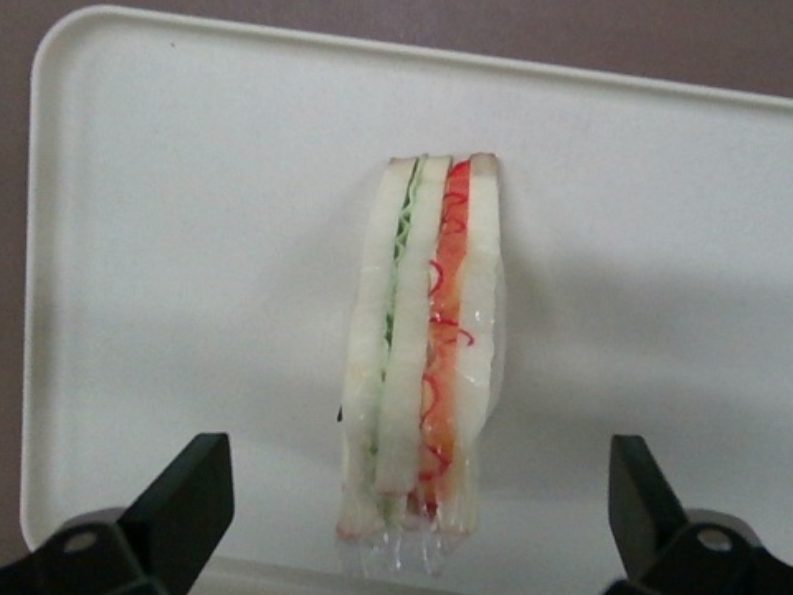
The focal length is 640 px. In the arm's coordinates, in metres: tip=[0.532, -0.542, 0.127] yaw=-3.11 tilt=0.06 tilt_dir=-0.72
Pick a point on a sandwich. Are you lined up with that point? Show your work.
Sandwich: at (422, 364)
Spot straight below the gripper: (439, 390)
Error right in the picture ≈ -0.006 m
Error up in the picture ≈ 0.006 m
Picture right, in the arm's axes = (cos(yaw), sin(yaw)) = (cos(-3.11), sin(-3.11)) = (-1.000, -0.032)
Picture up, in the arm's axes = (-sin(yaw), cos(yaw)) = (0.032, -1.000)
Move = error right · picture right + error up · picture up = -0.006 · (-1.000, -0.032) + 0.006 · (0.032, -1.000) = (0.006, -0.006) m
New position = tip + move = (0.532, -0.542) + (0.006, -0.006) = (0.538, -0.548) m
Distance to move = √(0.006² + (-0.006)²) = 0.008 m
Lined up (within 0.02 m)? 0.008 < 0.02, so yes
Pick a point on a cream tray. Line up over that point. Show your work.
Cream tray: at (719, 263)
Spot straight below the gripper: (439, 390)
Error right in the picture ≈ 0.115 m
Error up in the picture ≈ 0.025 m
Picture right, in the arm's axes = (cos(yaw), sin(yaw)) = (cos(-3.11), sin(-3.11)) = (-1.000, -0.032)
Picture up, in the arm's axes = (-sin(yaw), cos(yaw)) = (0.032, -1.000)
Move = error right · picture right + error up · picture up = 0.115 · (-1.000, -0.032) + 0.025 · (0.032, -1.000) = (-0.114, -0.029) m
New position = tip + move = (0.532, -0.542) + (-0.114, -0.029) = (0.418, -0.571) m
Distance to move = √((-0.114)² + (-0.029)²) = 0.118 m
Lined up to begin with (within 0.02 m)? 0.118 ≥ 0.02, so no
